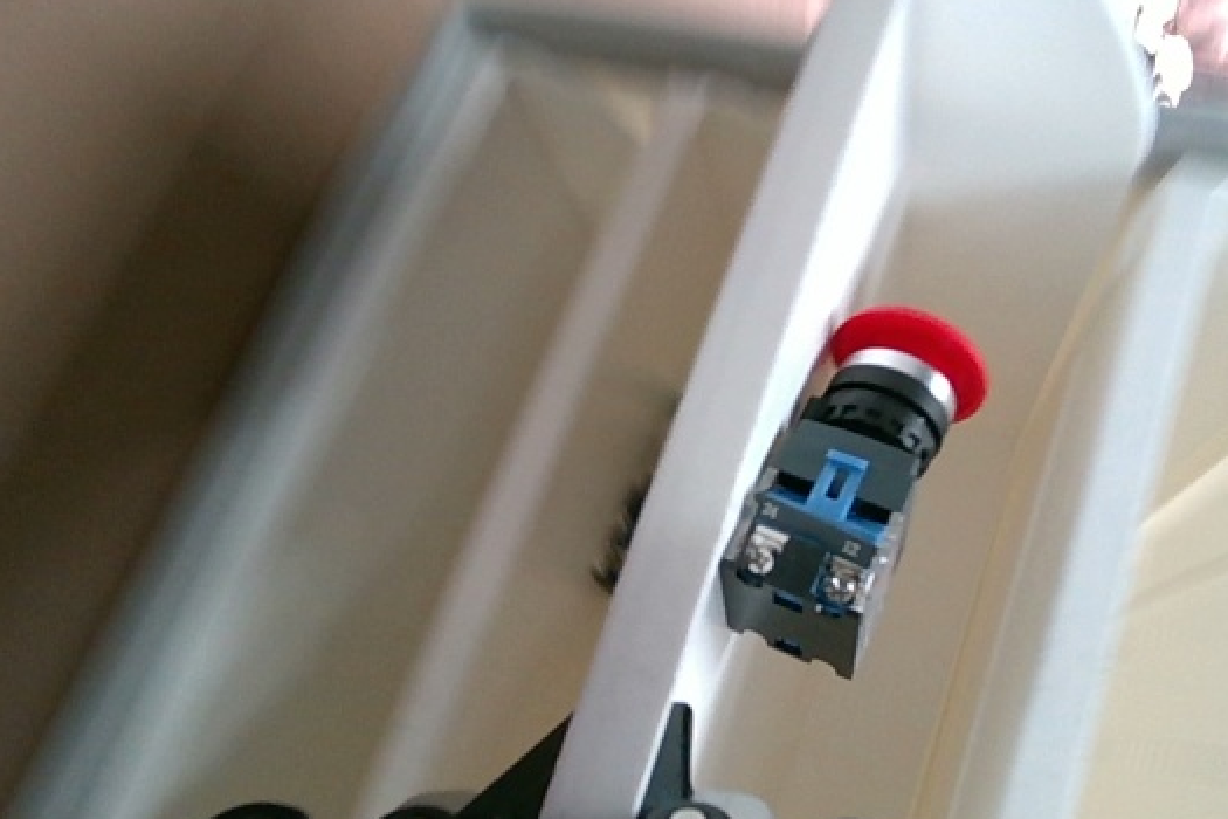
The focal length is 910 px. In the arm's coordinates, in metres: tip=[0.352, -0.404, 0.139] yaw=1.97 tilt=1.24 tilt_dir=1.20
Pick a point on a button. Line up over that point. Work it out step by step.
Button: at (850, 506)
Going straight down, the gripper lands at: (46, 488)
Gap right in the picture ≈ 0.045 m
Gap up in the picture ≈ 0.032 m
Picture right, in the arm's axes = (cos(yaw), sin(yaw)) = (cos(1.97), sin(1.97)) = (-0.389, 0.921)
Picture up, in the arm's axes = (-sin(yaw), cos(yaw)) = (-0.921, -0.389)
Move = gap right · picture right + gap up · picture up = 0.045 · (-0.389, 0.921) + 0.032 · (-0.921, -0.389) = (-0.047, 0.029) m
Target = tip + move = (0.352, -0.404) + (-0.047, 0.029) = (0.305, -0.375) m
Length of the move = √((-0.047)² + 0.029²) = 0.055 m
Lined up already (within 0.02 m)? 0.055 ≥ 0.02, so no
